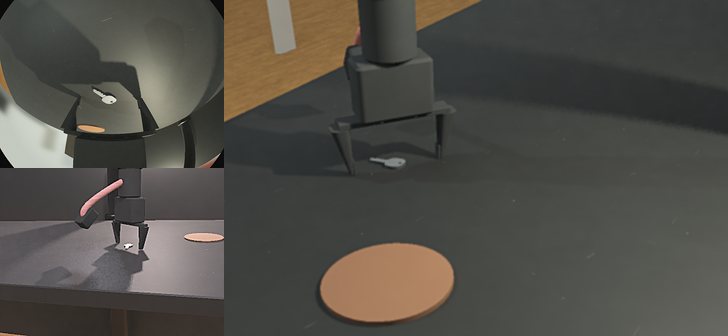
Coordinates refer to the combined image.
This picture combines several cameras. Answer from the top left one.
Looking at this photo, what's the depth of the coaster near (91, 128)? Answer: Depth: 238 mm.
What's the distance from my viewpoint to the surface at (140, 60)? Answer: It's roughly 76 mm from the lens.
Kindly provide the distance between the coaster near (91, 128) and the surface at (97, 57). Answer: They're about 247 mm apart.
delta depth the key near (105, 97) vs the surface at (44, 54)? Answer: Roughly 45 mm farther from the camera.
How far off is the surface at (111, 9) from whoever took this picture? Answer: 43 mm or so.
How far from the camera would you say the surface at (97, 57) is? Answer: Roughly 74 mm from the viewpoint.
